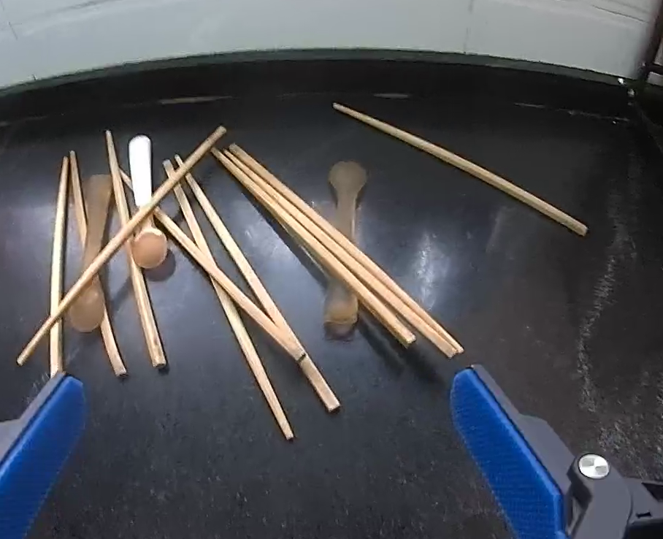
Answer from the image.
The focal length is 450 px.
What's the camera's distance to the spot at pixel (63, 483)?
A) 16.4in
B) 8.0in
B
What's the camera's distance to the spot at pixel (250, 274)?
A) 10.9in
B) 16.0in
A
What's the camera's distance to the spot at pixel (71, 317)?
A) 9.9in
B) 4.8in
A
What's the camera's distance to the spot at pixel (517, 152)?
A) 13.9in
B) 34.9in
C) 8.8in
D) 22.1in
A
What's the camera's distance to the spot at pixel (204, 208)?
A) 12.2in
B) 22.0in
A
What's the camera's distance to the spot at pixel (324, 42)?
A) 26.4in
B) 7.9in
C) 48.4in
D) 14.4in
D
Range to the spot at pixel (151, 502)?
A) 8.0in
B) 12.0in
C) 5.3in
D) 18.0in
A
